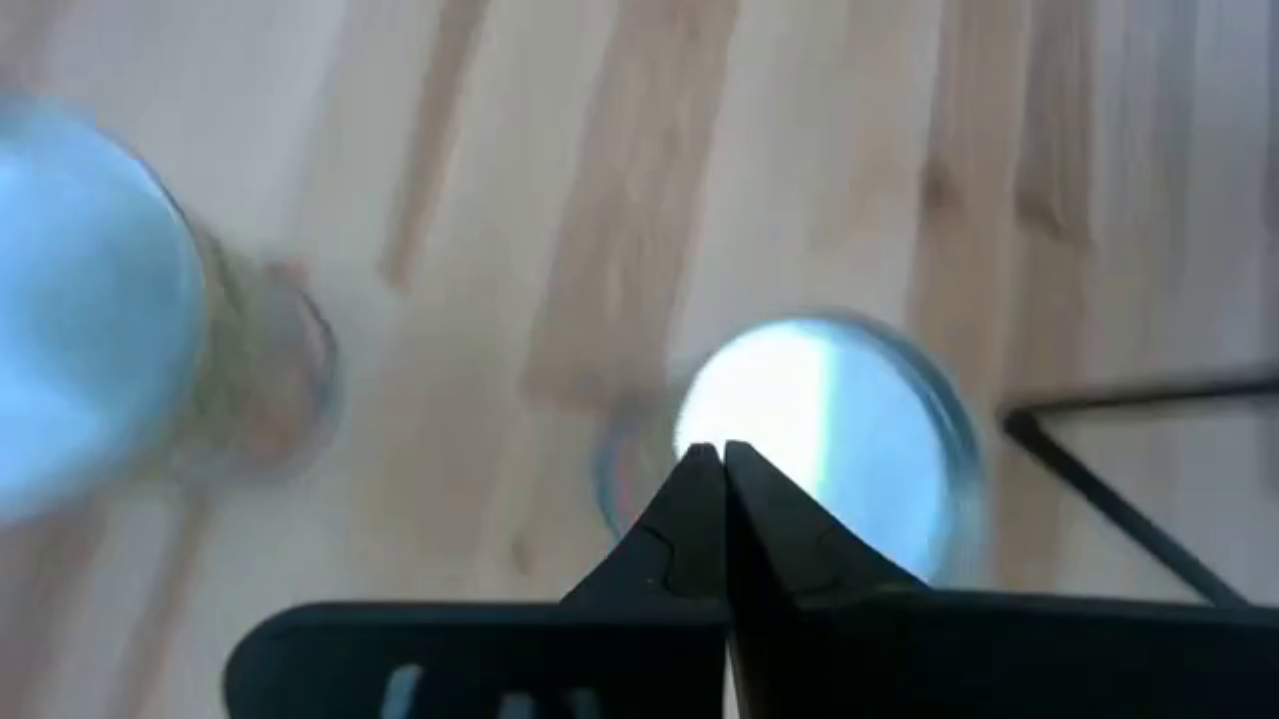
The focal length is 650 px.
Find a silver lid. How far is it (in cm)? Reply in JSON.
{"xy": [100, 260], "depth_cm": 10.5}
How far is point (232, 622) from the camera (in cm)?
18.5
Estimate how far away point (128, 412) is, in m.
0.102
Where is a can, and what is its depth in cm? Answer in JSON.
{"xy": [170, 350], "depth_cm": 10.5}
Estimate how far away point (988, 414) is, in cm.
25.1
